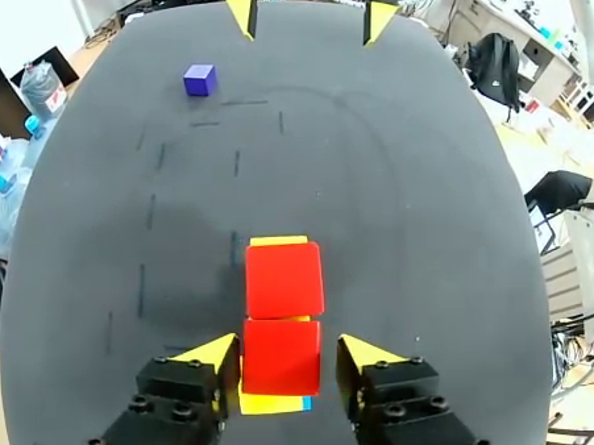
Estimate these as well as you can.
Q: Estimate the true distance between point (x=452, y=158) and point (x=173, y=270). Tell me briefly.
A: Measured point to point, point (x=452, y=158) and point (x=173, y=270) are 33.9 cm apart.
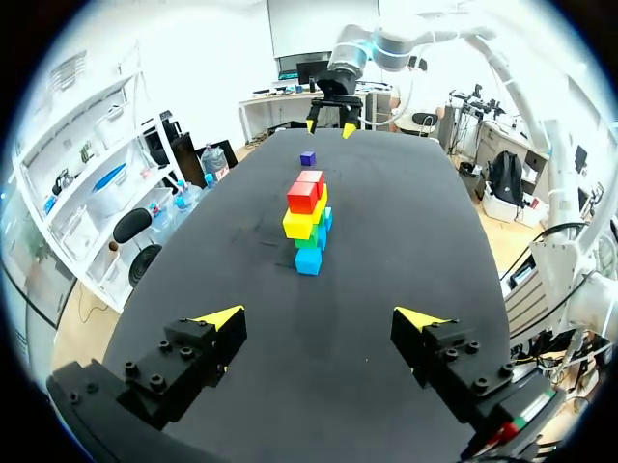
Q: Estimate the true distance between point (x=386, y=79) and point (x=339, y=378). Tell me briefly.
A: Measured point to point, point (x=386, y=79) and point (x=339, y=378) are 327.0 cm apart.
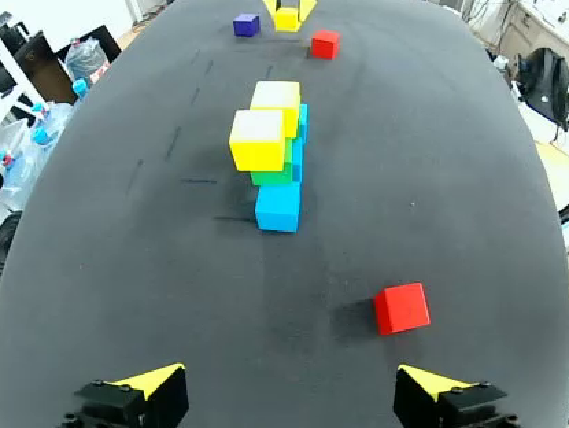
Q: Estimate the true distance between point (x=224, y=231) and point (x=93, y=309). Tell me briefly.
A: Measured point to point, point (x=224, y=231) and point (x=93, y=309) are 14.2 cm apart.
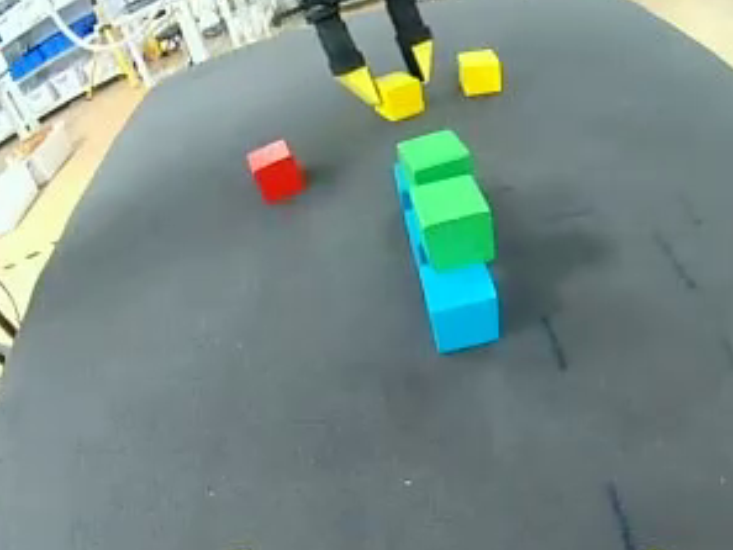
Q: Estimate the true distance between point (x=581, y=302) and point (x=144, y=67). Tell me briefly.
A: Measured point to point, point (x=581, y=302) and point (x=144, y=67) are 233.5 cm apart.
